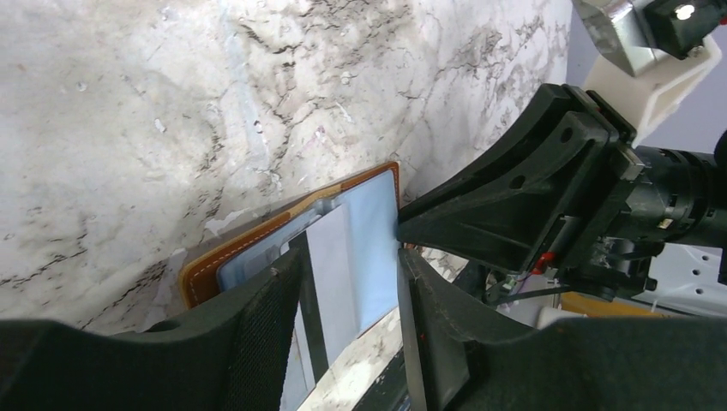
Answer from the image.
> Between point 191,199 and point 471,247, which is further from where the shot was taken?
Point 471,247 is deeper.
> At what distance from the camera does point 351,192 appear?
That's 209 millimeters.
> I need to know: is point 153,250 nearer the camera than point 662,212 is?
Yes.
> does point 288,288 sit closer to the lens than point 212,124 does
Yes.
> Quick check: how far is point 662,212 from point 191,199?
I'd say 235 millimeters.
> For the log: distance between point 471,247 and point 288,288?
About 147 millimeters, straight-line.
